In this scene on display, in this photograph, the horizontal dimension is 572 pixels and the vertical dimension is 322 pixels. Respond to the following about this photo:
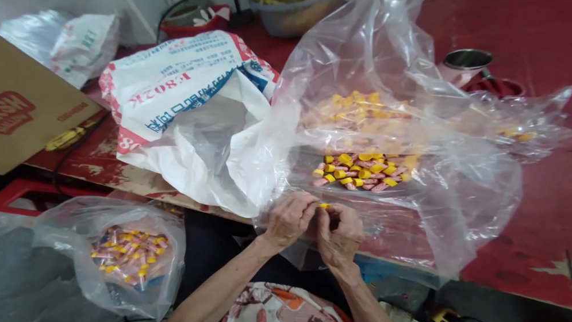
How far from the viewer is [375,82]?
36.9cm

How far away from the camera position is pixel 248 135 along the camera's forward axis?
0.362 m

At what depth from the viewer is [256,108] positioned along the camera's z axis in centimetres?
39.9

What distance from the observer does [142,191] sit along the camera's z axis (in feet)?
1.357

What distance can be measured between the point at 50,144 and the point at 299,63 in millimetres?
864

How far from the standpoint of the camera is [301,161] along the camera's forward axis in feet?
1.424

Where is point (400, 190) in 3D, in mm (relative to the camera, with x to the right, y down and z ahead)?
(214, 79, 390)

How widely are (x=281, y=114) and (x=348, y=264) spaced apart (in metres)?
0.410

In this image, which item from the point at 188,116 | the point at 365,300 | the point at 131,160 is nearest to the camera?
the point at 365,300

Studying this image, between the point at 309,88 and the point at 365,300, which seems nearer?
the point at 365,300

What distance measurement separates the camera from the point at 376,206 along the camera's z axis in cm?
39.2

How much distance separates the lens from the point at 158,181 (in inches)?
16.96

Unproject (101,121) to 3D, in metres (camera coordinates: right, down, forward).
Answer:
(-0.695, -0.203, 0.578)

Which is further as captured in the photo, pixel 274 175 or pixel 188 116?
pixel 188 116

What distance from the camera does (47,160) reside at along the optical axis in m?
0.485

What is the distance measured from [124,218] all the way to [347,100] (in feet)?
2.309

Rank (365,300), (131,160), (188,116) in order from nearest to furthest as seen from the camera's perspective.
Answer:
1. (365,300)
2. (131,160)
3. (188,116)

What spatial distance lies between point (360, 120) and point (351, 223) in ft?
1.060

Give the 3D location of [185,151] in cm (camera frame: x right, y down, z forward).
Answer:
(-23.4, -3.2, 38.8)

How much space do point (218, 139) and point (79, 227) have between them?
0.490 metres

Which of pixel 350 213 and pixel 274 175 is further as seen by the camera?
pixel 274 175

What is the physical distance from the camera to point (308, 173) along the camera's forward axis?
43.6 centimetres

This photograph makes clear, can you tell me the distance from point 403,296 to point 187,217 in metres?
1.016
